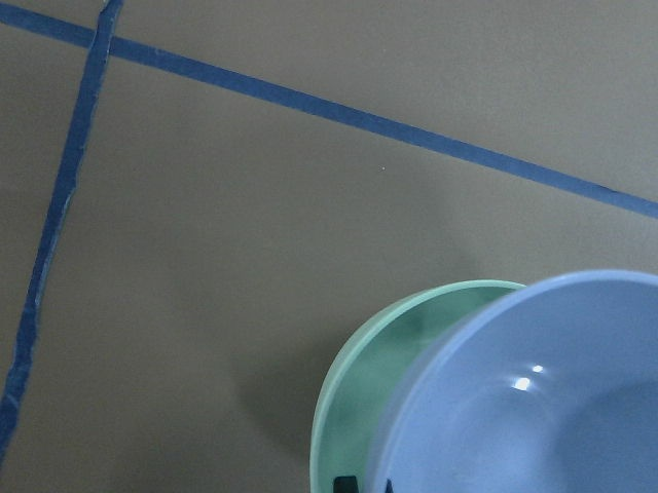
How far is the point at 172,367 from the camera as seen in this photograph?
0.239 metres

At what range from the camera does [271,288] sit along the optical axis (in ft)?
0.817

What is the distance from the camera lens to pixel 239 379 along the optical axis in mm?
247

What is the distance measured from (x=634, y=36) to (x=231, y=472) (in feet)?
1.144

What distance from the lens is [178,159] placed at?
0.783 feet

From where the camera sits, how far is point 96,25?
23.1cm

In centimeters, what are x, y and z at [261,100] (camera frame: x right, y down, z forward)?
(-3.5, -7.7, 24.6)

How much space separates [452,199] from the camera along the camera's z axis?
26.9cm

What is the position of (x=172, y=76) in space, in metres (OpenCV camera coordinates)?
(-0.078, -0.086, 0.238)

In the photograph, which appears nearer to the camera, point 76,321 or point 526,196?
point 76,321

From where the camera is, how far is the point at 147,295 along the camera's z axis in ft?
0.775

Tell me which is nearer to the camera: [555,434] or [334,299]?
[555,434]

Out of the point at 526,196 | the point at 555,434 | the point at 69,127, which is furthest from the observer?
the point at 526,196

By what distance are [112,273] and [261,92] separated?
4.62 inches

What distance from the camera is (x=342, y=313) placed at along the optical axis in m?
0.258

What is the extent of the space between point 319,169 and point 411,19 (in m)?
0.100

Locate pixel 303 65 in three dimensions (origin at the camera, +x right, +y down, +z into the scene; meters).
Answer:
(-0.013, -0.096, 0.251)

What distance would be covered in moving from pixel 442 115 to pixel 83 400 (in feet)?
0.780

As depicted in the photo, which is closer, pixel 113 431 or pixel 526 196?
pixel 113 431

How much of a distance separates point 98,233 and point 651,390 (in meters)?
0.254

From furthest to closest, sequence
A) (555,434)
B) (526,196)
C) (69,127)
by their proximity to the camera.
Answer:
(526,196) → (69,127) → (555,434)

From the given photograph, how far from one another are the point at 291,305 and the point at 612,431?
15.5 cm

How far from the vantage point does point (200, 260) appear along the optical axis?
241 mm
